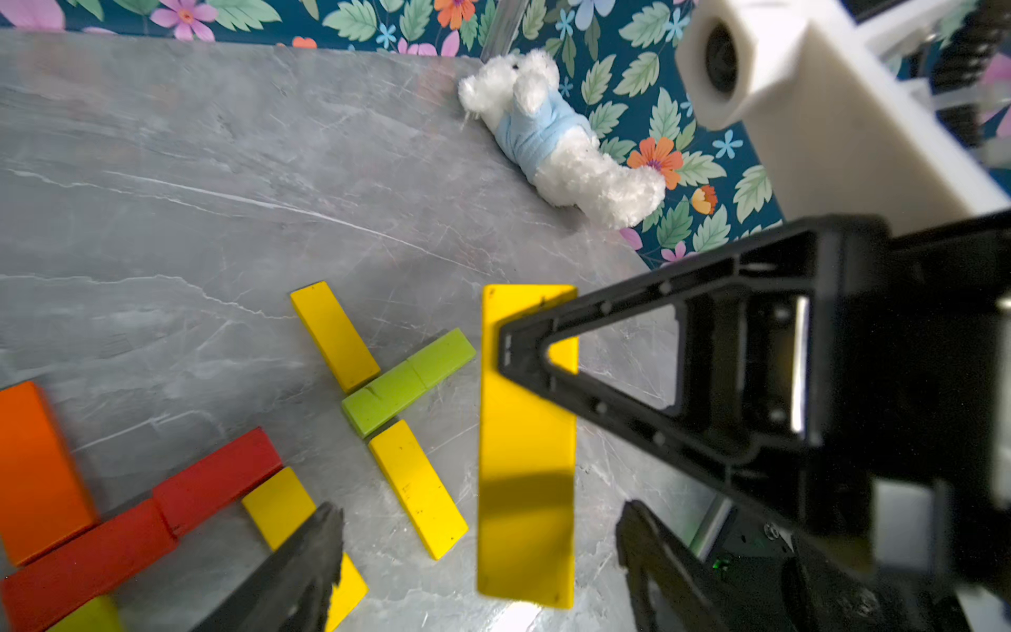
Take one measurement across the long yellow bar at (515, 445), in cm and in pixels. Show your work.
True size ≈ 2.9 cm
Edges: (479, 445), (577, 447)
Apparent size = sqrt((577 - 479)^2 + (447 - 445)^2) = 98 px
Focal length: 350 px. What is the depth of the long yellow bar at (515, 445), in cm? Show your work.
Distance from the camera = focal length * true size / apparent size = 350 * 2.9 / 98 = 10.4 cm
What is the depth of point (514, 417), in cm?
10.6
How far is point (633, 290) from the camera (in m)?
0.09
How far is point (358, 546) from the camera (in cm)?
24.0
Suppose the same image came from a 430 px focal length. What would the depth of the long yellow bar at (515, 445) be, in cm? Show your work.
Distance from the camera = focal length * true size / apparent size = 430 * 2.9 / 98 = 12.7 cm
